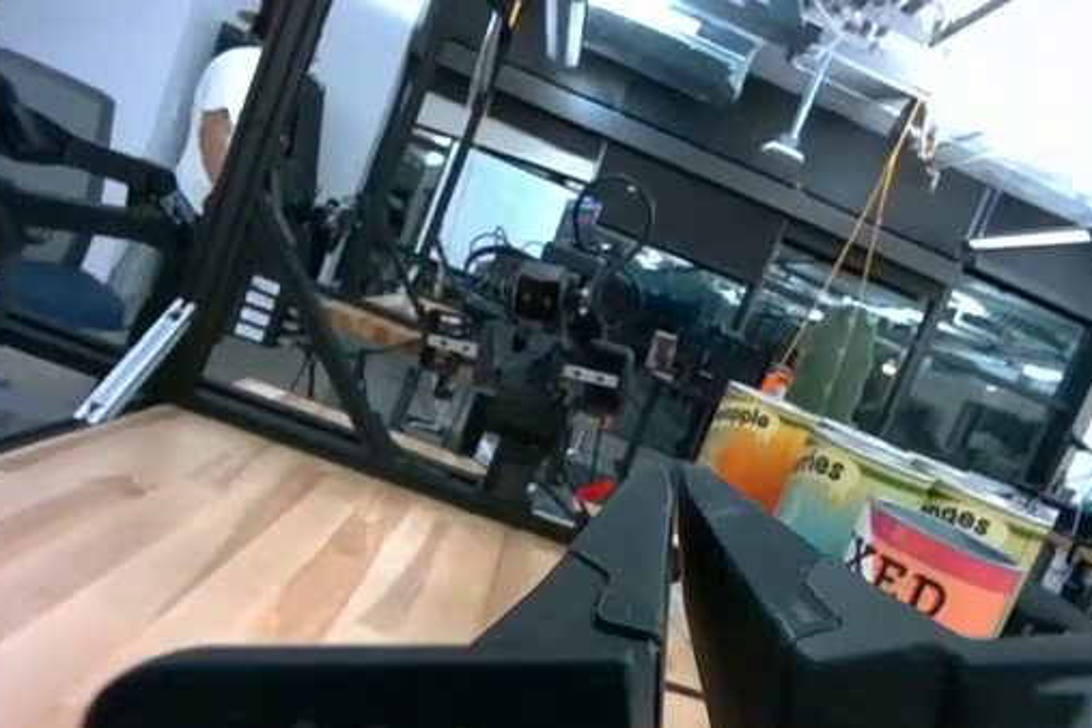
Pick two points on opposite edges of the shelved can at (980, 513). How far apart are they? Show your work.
True span ≈ 5.7 cm
Opposite edges: (931, 487), (1041, 546)
Span in pixels = sqrt((1041 - 931)^2 + (546 - 487)^2) = 125 px
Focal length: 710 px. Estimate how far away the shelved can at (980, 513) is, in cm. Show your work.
Depth = focal length * true span / span in pixels = 710 * 5.7 / 125 = 32.4 cm
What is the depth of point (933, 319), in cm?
495.4
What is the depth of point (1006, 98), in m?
4.155
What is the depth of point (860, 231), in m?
4.826
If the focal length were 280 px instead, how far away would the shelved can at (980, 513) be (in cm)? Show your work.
Depth = focal length * true span / span in pixels = 280 * 5.7 / 125 = 12.8 cm
